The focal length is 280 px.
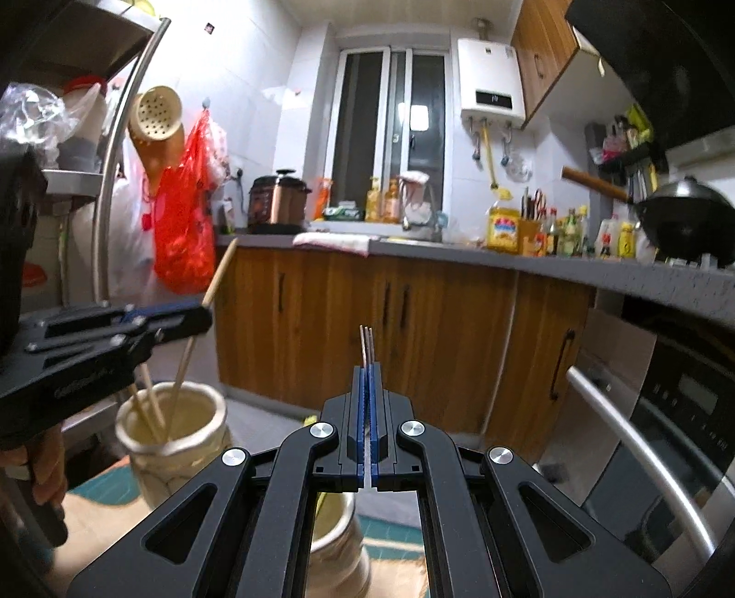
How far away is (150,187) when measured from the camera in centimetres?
61.4

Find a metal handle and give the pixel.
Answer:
[643,460]

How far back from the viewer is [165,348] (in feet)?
2.85

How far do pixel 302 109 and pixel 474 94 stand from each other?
3.126 ft

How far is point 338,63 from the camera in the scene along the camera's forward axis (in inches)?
58.07

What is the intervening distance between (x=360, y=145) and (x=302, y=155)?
408 mm

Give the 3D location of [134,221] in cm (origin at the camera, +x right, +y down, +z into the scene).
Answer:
(-60.5, -21.5, 52.4)

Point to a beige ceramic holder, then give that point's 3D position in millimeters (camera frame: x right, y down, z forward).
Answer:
[202,442], at (-91, 76, 124)

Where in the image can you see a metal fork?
(366, 343)

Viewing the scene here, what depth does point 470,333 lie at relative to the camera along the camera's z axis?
0.92m

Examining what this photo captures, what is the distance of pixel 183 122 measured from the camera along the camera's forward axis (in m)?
0.74

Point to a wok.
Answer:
[680,221]

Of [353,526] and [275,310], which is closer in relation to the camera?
[353,526]

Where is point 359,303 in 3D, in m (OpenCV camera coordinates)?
(-0.029, -0.004, 0.988)

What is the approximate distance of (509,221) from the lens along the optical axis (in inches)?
45.17

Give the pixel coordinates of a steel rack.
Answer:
(115, 161)

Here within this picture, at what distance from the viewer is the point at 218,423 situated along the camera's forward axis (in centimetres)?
14.2

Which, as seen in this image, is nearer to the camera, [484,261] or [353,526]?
[353,526]

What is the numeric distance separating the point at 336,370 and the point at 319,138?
1.37 meters

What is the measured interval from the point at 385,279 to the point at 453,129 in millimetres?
1044

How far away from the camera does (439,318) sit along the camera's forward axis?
93.8 cm

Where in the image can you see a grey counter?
(460, 253)

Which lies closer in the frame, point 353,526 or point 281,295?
point 353,526
